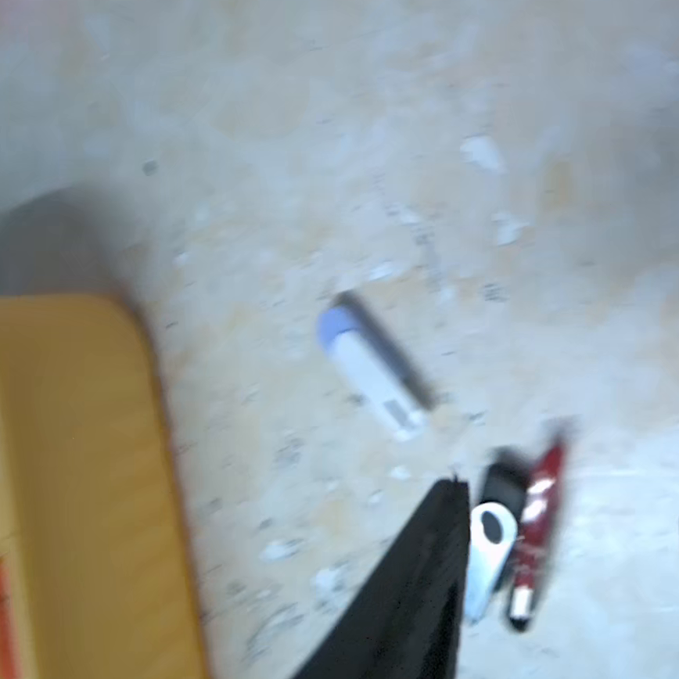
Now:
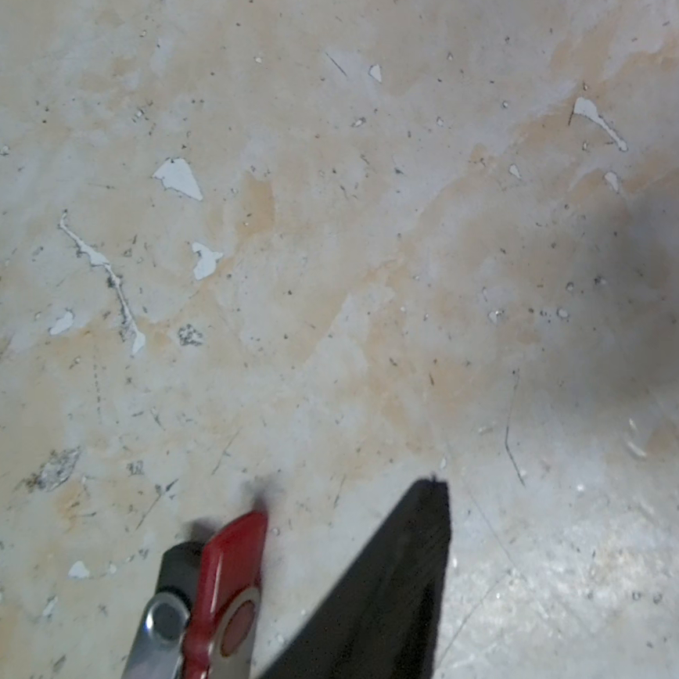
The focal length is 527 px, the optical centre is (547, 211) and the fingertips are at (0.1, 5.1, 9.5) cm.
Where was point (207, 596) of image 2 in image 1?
[532, 514]
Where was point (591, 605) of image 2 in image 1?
out of view
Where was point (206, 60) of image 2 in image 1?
[508, 47]
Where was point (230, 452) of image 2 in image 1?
[532, 394]
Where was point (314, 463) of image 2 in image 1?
[608, 413]
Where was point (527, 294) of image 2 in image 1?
out of view
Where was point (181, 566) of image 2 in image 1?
[501, 484]
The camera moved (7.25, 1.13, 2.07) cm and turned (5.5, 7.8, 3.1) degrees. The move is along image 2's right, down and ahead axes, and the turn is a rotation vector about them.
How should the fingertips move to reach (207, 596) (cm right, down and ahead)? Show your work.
Same point in image 1: (532, 514)
Lens distortion: small
Corrected for the turn = (532, 514) rotated by (-5.5, -7.8, -3.1) degrees = (475, 592)
Parallax in x = 475 - 207 = 268 px
Pixels from centre = 475 - 547 = -72 px
Depth = (focal length * move right - pixels from centre * move ahead) / parallax = (527 * 7.25 - (-72) * 2.07) / 268 = (3820.75 - (-149.04)) / 268 = 3969.79 / 268 = 14.8 cm
Right of the camera ~ -9.6 cm
Down from the camera ~ 10.1 cm
From the fingertips = (right, down, depth) - fingertips = (-9.6, 10.1, 14.8) - (0.1, 5.1, 9.5) = (-9.7, 5.0, 5.3) cm
Would closing now pinch that exact spot? no
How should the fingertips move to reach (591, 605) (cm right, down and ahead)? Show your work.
Same point in image 1: out of view, so can't triangulate
Estimated depth ~ 14.4 cm
Right of the camera ~ 1.2 cm
Down from the camera ~ 10.1 cm
From the fingertips = (right, down, depth) - fingertips = (1.2, 10.1, 14.4) - (0.1, 5.1, 9.5) = (1.1, 5.0, 4.9) cm
Would closing now pinch that exact spot? no
